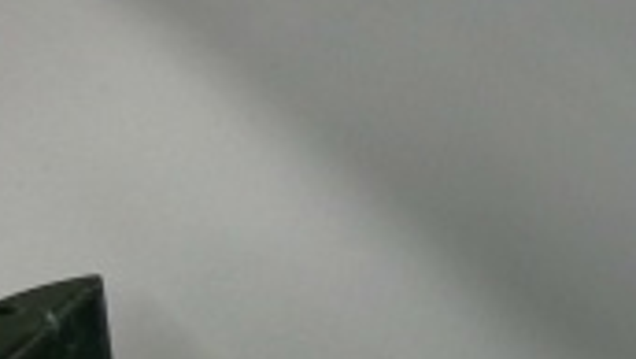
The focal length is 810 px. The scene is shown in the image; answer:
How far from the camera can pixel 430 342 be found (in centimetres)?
10.2

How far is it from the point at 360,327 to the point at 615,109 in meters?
0.051

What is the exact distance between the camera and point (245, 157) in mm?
120

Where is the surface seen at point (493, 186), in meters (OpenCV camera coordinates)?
(0.025, 0.001, 0.113)

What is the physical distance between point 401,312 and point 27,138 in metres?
0.062

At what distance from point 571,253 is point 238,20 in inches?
2.55

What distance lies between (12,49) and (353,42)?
0.053 meters

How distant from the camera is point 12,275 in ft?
0.349

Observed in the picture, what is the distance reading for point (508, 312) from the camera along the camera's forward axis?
102 mm

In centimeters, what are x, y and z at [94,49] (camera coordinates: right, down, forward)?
(-3.4, -2.0, 13.4)

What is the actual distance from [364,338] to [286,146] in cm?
3.2

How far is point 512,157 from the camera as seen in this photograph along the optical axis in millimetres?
115

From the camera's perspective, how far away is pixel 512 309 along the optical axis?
103 mm

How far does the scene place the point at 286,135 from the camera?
121mm

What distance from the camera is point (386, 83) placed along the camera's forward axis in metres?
0.124

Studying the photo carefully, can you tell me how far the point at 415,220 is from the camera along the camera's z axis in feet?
0.365

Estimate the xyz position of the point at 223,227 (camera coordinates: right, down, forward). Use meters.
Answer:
(-0.012, 0.007, 0.114)

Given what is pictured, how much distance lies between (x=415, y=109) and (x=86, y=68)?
5.1 centimetres
